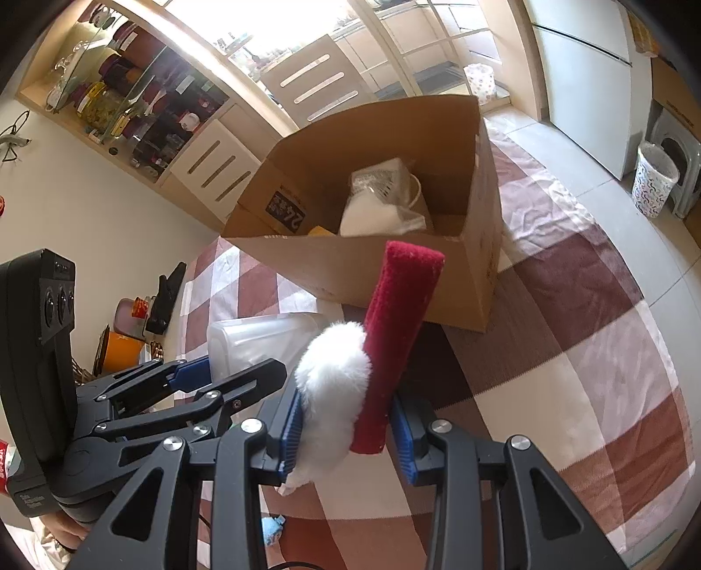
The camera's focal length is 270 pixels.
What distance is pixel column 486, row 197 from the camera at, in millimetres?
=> It's about 160 mm away.
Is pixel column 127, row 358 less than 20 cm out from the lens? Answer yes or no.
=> No.
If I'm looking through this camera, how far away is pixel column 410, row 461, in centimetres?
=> 6.8 cm, roughly.
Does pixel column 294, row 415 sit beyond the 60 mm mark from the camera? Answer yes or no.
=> Yes.
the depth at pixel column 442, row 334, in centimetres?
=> About 25.8 cm.
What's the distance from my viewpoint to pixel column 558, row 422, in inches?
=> The camera is 6.5 in from pixel column 558, row 422.
